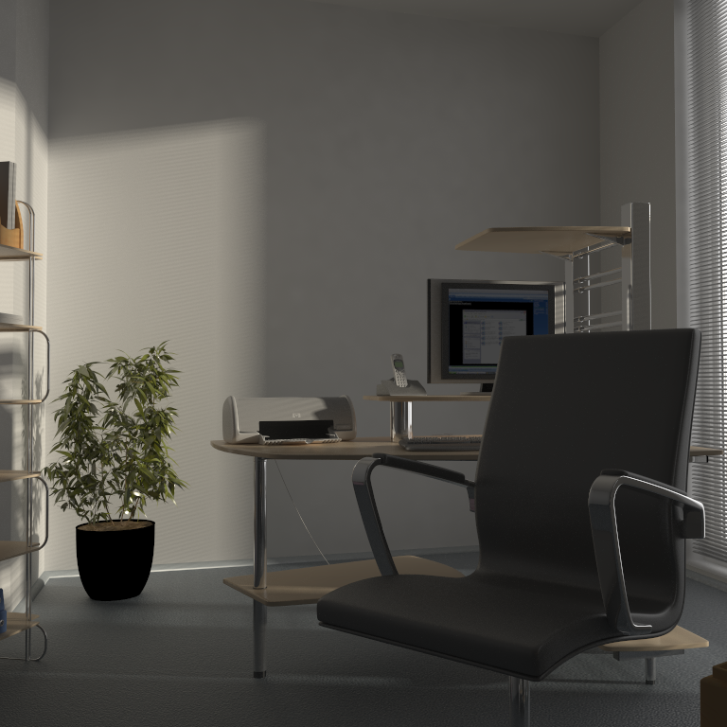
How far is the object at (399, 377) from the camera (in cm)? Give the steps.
Endpoints: (376, 392), (426, 392)
Actual span ≈ 17.8 cm
Span in the image = 426 − 376 = 50 px
Focal length ≈ 840 px
Distance from the camera = focal length × actual span ÷ span in the image = 840 × 17.8 ÷ 50 = 299.0 cm
